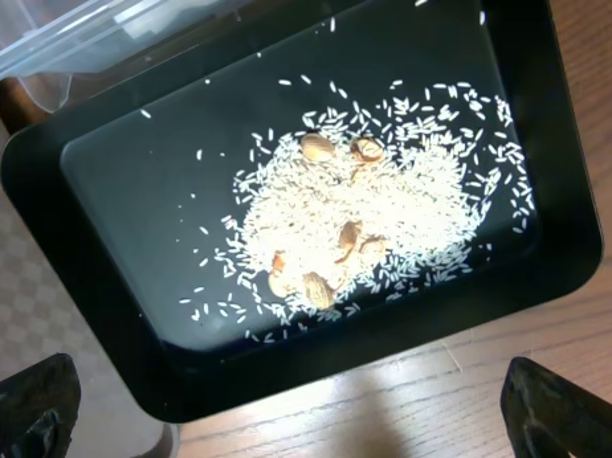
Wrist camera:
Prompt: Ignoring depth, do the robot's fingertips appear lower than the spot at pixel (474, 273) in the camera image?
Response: Yes

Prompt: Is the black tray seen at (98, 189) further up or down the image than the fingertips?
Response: Up

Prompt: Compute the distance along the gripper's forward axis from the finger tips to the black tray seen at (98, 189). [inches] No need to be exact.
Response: 7 inches

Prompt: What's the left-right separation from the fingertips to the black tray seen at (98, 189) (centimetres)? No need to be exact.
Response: Left: 11 centimetres

